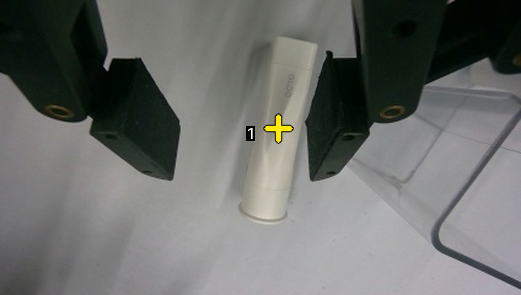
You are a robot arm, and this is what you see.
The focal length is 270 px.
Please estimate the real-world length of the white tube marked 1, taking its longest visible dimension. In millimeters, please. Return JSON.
{"value_mm": 89}
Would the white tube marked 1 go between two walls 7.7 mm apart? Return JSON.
{"value": false}
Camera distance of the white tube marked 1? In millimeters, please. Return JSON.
{"value_mm": 126}
